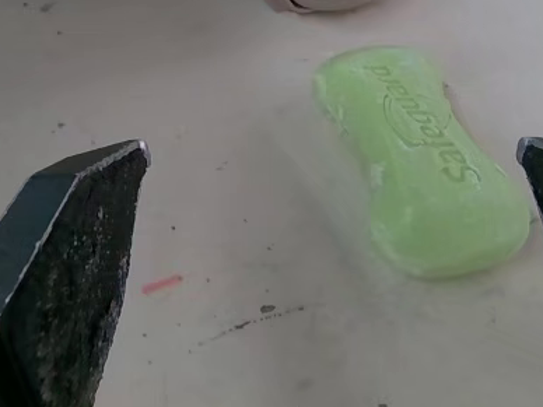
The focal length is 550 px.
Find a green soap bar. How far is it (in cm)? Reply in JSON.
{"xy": [451, 216], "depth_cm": 15.1}
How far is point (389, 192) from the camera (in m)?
0.159
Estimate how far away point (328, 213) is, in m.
0.171
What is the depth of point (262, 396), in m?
0.132
